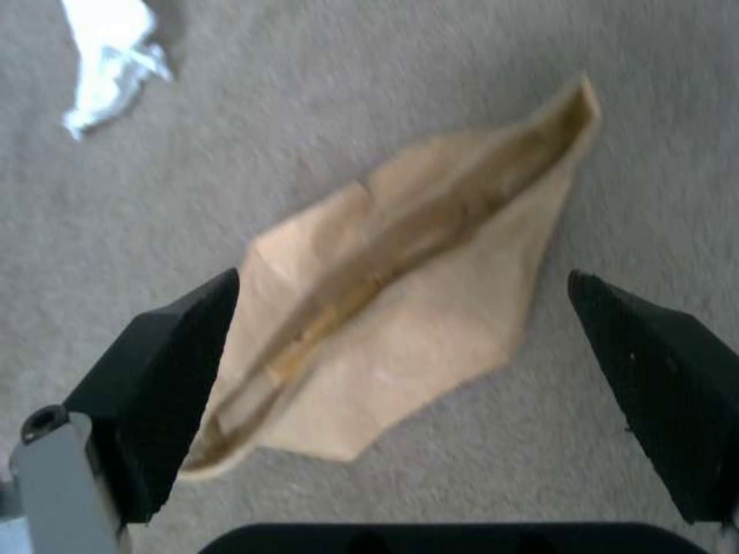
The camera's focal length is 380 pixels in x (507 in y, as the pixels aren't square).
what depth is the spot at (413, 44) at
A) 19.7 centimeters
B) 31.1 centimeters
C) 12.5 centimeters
A
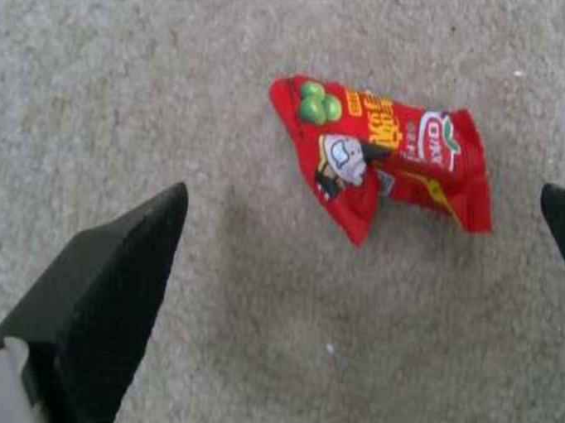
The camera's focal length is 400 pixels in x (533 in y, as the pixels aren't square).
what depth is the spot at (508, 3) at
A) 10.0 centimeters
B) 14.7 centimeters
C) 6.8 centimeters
B
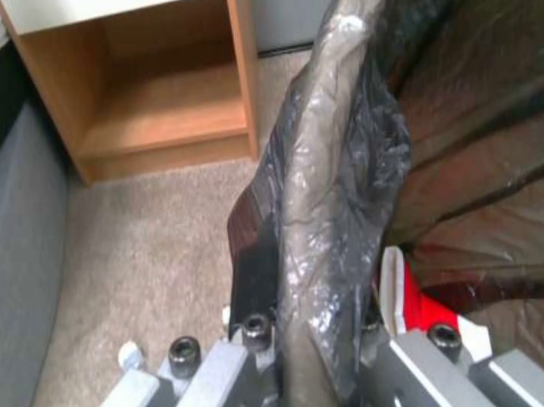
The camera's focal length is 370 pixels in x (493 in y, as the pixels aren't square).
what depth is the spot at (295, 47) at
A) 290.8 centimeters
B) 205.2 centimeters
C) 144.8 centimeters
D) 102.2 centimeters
D
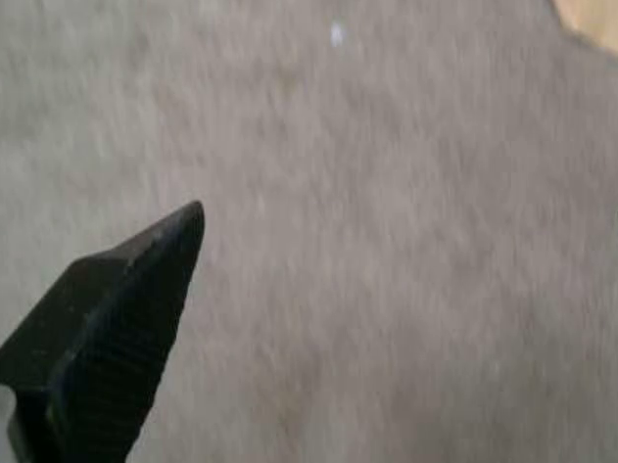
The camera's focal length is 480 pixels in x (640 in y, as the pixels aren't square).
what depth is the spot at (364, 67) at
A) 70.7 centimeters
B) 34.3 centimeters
B
